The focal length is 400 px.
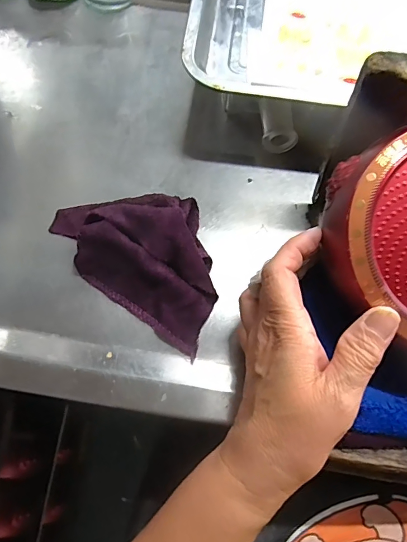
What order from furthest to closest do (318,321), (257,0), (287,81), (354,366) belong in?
1. (257,0)
2. (287,81)
3. (318,321)
4. (354,366)

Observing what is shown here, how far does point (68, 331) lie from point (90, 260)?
0.193ft

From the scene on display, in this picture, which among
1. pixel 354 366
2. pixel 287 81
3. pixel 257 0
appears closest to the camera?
pixel 354 366

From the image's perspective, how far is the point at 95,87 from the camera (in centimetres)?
41.7

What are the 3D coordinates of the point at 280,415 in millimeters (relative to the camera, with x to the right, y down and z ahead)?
(39, 74, 205)

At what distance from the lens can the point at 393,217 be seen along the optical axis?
220 mm

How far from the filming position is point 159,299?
12.47 inches

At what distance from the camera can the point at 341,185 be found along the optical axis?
0.239 m

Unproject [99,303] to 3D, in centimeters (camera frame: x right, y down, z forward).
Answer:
(-8.4, 2.6, 32.3)

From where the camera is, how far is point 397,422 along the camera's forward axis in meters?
0.236

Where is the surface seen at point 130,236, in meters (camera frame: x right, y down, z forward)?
(-0.059, -0.028, 0.322)

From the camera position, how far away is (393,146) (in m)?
0.223

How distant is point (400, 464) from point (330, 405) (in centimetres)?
8.7

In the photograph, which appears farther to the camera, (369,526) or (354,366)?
(369,526)

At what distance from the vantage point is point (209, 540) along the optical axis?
205mm

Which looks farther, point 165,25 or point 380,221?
point 165,25

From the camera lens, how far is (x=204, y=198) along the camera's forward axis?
359 mm

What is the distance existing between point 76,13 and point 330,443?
493 mm

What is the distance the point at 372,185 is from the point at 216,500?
0.189 metres

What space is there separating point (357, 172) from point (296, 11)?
0.240m

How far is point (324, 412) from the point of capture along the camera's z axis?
200 millimetres

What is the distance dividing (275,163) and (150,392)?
0.249 metres

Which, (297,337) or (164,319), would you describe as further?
(164,319)
